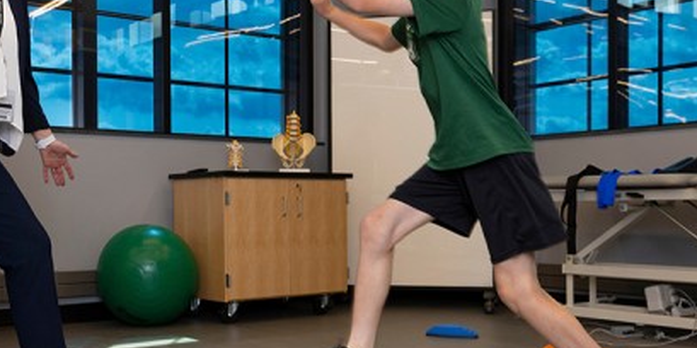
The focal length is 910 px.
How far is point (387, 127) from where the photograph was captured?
5807 millimetres

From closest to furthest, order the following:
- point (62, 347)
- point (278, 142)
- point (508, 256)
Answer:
point (508, 256) < point (62, 347) < point (278, 142)

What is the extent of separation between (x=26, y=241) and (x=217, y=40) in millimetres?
3423

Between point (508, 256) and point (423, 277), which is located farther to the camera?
point (423, 277)

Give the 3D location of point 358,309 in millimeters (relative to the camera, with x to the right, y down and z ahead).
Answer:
(24, 341, 2312)

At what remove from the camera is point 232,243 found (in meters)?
4.86

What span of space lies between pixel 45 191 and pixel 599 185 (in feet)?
9.40

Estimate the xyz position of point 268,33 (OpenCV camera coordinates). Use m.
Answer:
(-0.53, -0.93, 5.96)

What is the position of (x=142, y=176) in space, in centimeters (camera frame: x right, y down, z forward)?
(-120, 1, 522)

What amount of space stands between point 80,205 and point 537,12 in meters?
3.12

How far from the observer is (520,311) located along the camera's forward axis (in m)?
2.10

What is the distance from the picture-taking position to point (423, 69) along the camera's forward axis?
2186mm

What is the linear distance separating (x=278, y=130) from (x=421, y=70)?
384 centimetres

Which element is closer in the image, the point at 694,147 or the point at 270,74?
the point at 694,147

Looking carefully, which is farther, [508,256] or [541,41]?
[541,41]

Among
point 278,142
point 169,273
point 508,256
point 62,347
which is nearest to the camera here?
point 508,256

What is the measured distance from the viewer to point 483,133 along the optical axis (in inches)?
82.5

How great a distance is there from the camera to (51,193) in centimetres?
489

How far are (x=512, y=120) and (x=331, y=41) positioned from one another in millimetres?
3929

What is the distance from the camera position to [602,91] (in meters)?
5.56

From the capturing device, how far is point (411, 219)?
231 centimetres

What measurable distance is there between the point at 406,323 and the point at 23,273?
9.12 ft

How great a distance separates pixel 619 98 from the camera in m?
5.46
